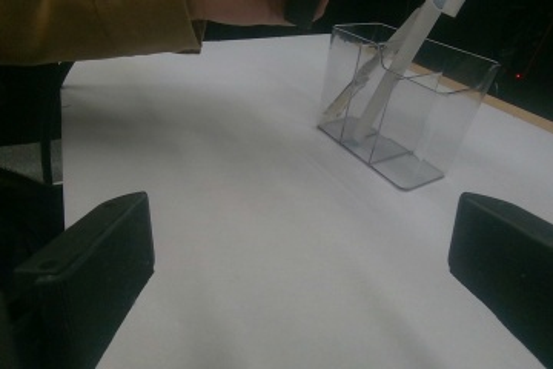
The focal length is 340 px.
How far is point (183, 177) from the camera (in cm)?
27.1
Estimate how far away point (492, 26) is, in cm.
181.8
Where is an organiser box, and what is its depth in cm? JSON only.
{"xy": [406, 108], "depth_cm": 24.9}
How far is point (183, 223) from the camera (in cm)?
23.0
